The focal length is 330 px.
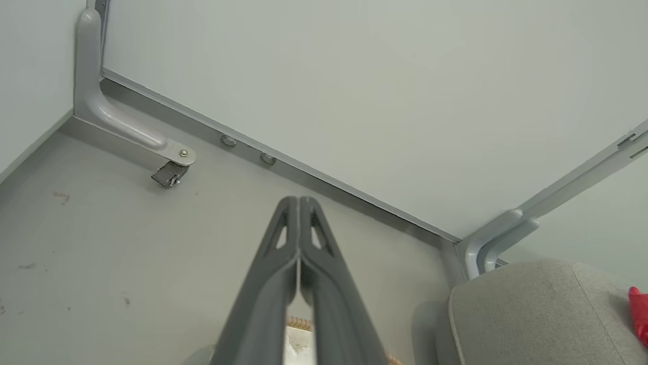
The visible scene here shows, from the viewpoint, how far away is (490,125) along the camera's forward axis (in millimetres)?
664

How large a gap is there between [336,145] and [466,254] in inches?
18.45

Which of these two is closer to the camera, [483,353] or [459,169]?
[483,353]

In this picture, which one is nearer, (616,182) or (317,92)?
(317,92)

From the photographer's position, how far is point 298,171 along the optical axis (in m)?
0.84

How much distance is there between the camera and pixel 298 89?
61.3 cm

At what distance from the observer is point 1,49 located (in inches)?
11.16

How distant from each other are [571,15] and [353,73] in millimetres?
341

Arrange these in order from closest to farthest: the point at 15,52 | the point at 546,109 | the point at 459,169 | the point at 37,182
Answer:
the point at 15,52 → the point at 37,182 → the point at 546,109 → the point at 459,169

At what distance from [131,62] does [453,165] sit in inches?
26.97

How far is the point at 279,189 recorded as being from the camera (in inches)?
29.99

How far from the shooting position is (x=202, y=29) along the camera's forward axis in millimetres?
536

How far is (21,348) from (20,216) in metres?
0.19

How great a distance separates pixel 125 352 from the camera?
401 millimetres

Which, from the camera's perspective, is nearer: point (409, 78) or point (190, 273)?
point (190, 273)

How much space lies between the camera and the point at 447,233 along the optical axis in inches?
34.97

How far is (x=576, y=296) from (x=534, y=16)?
429 mm

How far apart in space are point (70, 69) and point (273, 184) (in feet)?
1.47

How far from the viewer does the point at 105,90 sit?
653 millimetres

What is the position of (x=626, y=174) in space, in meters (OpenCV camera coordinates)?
(0.653, -0.017, 0.740)

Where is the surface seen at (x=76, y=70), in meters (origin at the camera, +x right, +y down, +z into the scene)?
(-0.362, -0.166, 0.436)

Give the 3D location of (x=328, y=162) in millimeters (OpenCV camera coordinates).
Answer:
(9, -45, 732)

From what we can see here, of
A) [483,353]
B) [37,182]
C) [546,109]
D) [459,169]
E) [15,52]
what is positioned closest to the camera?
[15,52]
